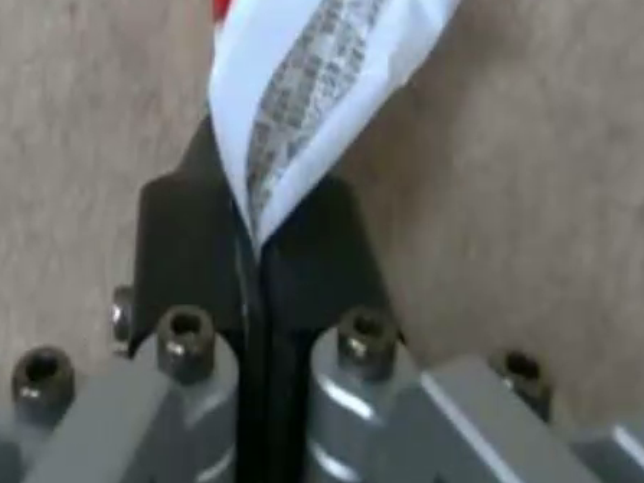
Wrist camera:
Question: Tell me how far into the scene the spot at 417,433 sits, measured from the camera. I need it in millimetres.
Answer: 86

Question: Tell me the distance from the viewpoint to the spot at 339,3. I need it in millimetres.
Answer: 115

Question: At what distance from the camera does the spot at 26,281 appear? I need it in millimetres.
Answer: 131

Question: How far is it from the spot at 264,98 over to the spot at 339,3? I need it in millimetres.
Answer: 17

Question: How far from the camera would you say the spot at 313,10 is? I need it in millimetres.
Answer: 115

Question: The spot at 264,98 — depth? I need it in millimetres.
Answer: 115

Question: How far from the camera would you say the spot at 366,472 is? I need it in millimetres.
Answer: 96

